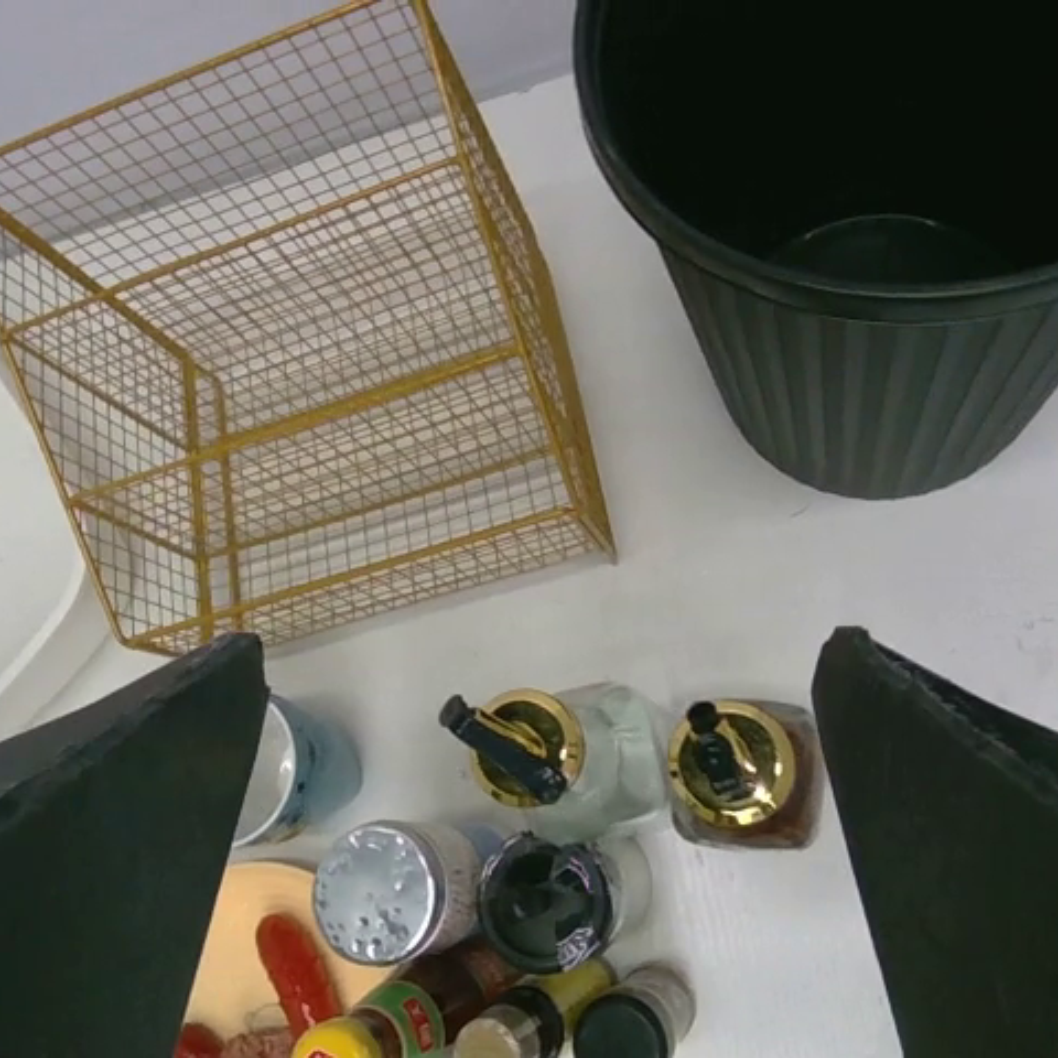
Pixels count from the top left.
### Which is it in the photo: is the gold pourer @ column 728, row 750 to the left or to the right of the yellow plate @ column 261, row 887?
Right

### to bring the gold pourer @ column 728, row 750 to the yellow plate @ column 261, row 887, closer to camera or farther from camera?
Farther

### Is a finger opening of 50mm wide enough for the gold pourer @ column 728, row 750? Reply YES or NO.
YES

